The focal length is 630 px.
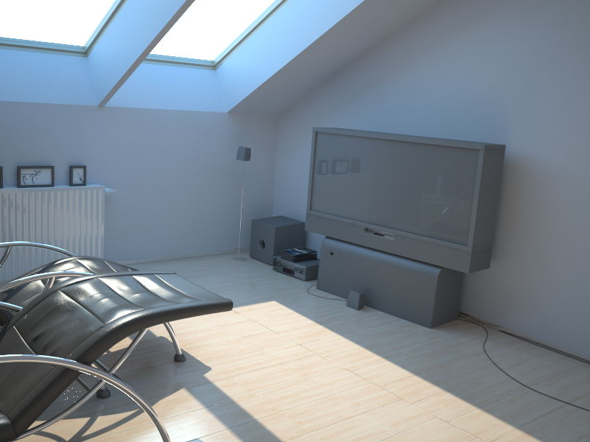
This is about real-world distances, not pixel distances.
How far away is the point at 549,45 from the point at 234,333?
3.04 m

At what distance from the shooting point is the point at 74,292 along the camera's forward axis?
3.02m

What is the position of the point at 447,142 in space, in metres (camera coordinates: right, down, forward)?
(1.14, -0.58, 4.73)

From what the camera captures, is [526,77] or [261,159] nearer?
[526,77]

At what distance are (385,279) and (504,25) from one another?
2.17 meters

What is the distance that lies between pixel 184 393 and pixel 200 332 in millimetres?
942

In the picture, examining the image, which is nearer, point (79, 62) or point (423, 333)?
point (423, 333)

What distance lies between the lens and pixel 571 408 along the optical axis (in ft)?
12.3

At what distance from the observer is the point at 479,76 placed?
499 centimetres

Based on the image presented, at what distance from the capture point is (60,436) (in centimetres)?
300

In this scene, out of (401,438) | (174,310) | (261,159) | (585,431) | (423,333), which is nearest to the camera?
(174,310)

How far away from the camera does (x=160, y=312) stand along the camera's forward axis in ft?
8.99

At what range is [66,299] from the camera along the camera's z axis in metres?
2.98

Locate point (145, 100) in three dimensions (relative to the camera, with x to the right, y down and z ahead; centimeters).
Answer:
(-141, -113, 591)

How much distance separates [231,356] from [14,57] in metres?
3.21

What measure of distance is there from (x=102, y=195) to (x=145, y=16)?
1679mm

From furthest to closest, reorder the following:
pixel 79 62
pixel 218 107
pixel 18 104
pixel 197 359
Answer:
pixel 218 107 → pixel 79 62 → pixel 18 104 → pixel 197 359

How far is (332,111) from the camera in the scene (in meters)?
6.27

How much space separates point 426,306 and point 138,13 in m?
3.19

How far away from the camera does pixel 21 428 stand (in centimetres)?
242

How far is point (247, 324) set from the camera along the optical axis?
4697mm

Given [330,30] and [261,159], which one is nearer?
[330,30]

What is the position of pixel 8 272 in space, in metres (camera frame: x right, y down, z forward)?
(-2.40, 0.44, 5.23)
